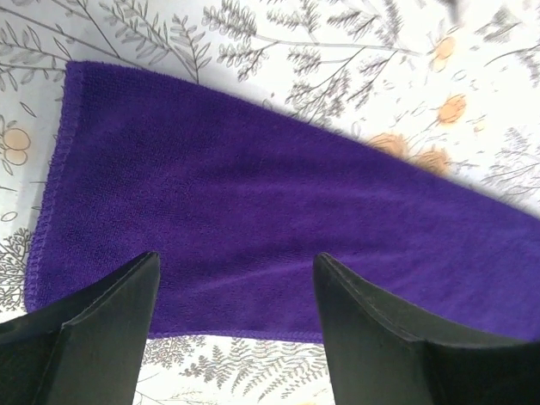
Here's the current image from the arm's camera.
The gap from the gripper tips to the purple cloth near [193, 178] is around 5.8 cm.
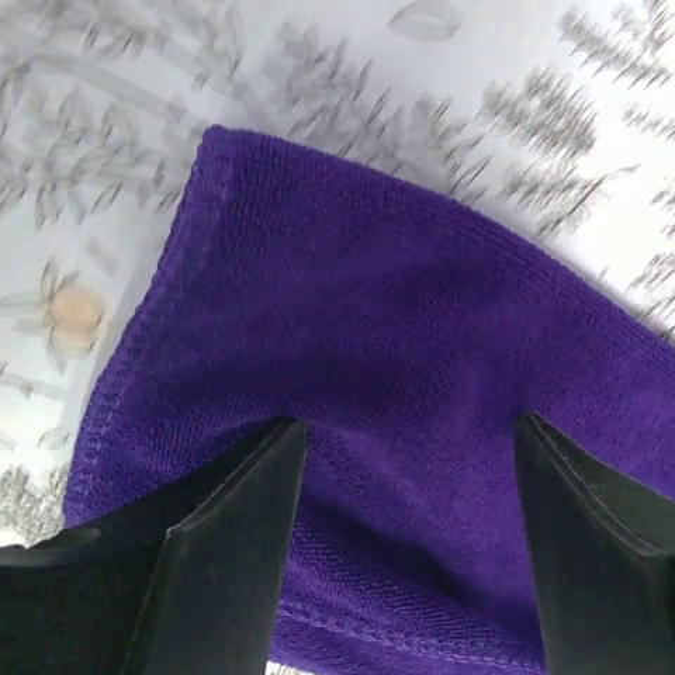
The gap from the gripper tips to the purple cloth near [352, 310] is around 3.3 cm.
